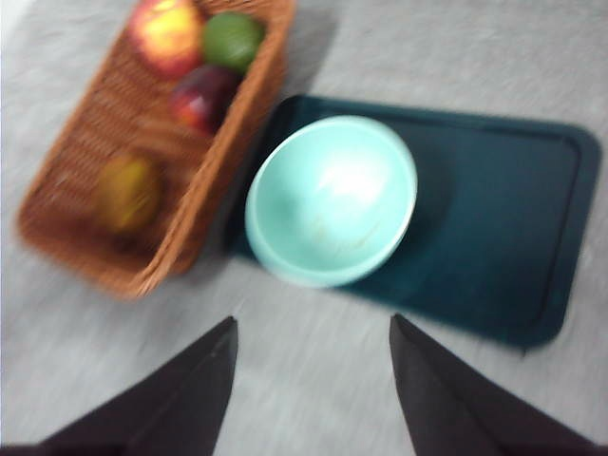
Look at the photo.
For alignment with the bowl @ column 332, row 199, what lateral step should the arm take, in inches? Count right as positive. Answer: +0.7
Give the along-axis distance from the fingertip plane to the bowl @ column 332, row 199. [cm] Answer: 23.5
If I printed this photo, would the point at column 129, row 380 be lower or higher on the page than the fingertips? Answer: lower
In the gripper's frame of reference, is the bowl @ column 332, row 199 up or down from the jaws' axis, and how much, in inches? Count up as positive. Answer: -1.4
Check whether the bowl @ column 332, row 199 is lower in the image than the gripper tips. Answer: no
